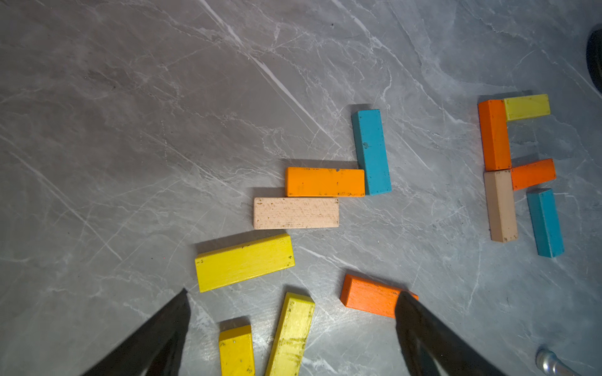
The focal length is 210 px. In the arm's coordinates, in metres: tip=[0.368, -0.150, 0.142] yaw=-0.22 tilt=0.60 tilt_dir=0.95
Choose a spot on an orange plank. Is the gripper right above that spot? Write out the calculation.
Orange plank: pixel (367, 295)
Where the gripper would land: (265, 251)
Offset right in the image: about 0.108 m
Offset up in the image: about -0.051 m
Image right, in the arm's axes = (cos(yaw), sin(yaw)) = (cos(-0.22), sin(-0.22)) = (0.976, -0.218)
Image up, in the arm's axes = (-sin(yaw), cos(yaw)) = (0.218, 0.976)
Move = offset right * image right + offset up * image up = 0.108 * (0.976, -0.218) + (-0.051) * (0.218, 0.976) = (0.094, -0.073) m
Target = tip + move = (0.368, -0.150) + (0.094, -0.073) = (0.462, -0.223) m
Length of the move = sqrt(0.094^2 + (-0.073)^2) = 0.119 m
Lined up (within 0.02 m)? 0.119 >= 0.02, so no
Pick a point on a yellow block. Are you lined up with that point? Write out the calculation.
Yellow block: pixel (239, 263)
Where the gripper would land: (265, 251)
Offset right in the image: about -0.025 m
Offset up in the image: about -0.009 m
Image right, in the arm's axes = (cos(yaw), sin(yaw)) = (cos(-0.22), sin(-0.22)) = (0.976, -0.218)
Image up, in the arm's axes = (-sin(yaw), cos(yaw)) = (0.218, 0.976)
Move = offset right * image right + offset up * image up = -0.025 * (0.976, -0.218) + (-0.009) * (0.218, 0.976) = (-0.026, -0.003) m
Target = tip + move = (0.368, -0.150) + (-0.026, -0.003) = (0.342, -0.153) m
Length of the move = sqrt((-0.026)^2 + (-0.003)^2) = 0.026 m
Lined up (within 0.02 m)? 0.026 >= 0.02, so no
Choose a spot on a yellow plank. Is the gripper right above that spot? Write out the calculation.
Yellow plank: pixel (237, 359)
Where the gripper would land: (265, 251)
Offset right in the image: about -0.025 m
Offset up in the image: about -0.089 m
Image right, in the arm's axes = (cos(yaw), sin(yaw)) = (cos(-0.22), sin(-0.22)) = (0.976, -0.218)
Image up, in the arm's axes = (-sin(yaw), cos(yaw)) = (0.218, 0.976)
Move = offset right * image right + offset up * image up = -0.025 * (0.976, -0.218) + (-0.089) * (0.218, 0.976) = (-0.044, -0.081) m
Target = tip + move = (0.368, -0.150) + (-0.044, -0.081) = (0.324, -0.231) m
Length of the move = sqrt((-0.044)^2 + (-0.081)^2) = 0.092 m
Lined up (within 0.02 m)? 0.092 >= 0.02, so no
